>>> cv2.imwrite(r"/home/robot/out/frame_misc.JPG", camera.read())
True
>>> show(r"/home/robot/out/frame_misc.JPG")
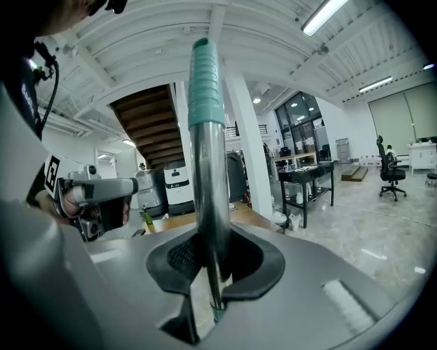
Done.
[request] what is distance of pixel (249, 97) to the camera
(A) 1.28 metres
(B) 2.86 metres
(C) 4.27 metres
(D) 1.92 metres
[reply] A
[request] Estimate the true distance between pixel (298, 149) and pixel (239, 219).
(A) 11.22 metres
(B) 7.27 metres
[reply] B
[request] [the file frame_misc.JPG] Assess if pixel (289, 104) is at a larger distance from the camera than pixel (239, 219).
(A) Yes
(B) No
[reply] A
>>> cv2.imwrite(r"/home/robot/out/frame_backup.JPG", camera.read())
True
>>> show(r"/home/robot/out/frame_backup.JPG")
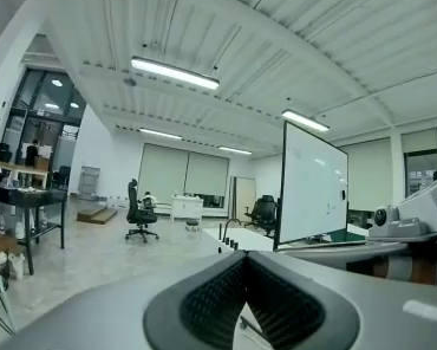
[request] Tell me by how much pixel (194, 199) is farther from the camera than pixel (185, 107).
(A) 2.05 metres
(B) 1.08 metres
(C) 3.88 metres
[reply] A
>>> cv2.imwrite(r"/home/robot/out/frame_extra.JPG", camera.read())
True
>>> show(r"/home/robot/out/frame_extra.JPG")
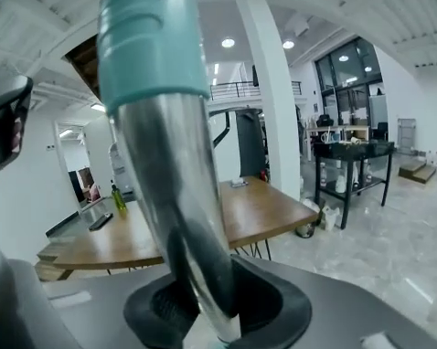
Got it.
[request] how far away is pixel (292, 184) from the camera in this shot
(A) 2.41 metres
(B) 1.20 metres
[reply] B
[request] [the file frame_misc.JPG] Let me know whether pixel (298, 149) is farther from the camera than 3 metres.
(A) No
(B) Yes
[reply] B
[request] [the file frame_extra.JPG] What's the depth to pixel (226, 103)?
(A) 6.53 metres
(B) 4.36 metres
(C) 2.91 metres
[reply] A
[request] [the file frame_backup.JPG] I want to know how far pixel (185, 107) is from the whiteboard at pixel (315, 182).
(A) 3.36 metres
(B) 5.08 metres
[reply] A
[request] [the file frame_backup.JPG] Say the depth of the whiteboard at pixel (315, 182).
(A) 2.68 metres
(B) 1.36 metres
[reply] B
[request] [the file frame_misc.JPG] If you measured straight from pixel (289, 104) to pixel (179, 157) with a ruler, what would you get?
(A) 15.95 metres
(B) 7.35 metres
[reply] B
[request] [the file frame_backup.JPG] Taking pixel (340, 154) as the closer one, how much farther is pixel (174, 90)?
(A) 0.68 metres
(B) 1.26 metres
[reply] B
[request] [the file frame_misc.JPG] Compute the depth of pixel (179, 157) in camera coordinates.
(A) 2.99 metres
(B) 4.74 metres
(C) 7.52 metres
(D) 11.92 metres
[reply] A
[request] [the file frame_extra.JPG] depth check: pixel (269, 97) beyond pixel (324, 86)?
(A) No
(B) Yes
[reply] A
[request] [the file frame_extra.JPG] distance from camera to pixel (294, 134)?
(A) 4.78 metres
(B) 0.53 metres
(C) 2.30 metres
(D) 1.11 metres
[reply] D
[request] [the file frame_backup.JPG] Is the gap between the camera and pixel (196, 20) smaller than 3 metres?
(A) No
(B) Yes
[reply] B
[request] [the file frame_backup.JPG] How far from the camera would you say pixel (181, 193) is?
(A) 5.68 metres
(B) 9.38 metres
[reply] A
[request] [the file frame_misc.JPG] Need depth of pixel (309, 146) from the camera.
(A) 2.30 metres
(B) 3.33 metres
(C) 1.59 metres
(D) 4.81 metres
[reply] D
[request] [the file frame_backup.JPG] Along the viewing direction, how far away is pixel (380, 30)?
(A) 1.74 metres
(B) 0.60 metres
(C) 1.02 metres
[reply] C
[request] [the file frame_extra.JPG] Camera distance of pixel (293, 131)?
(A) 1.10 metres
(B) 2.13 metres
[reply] A
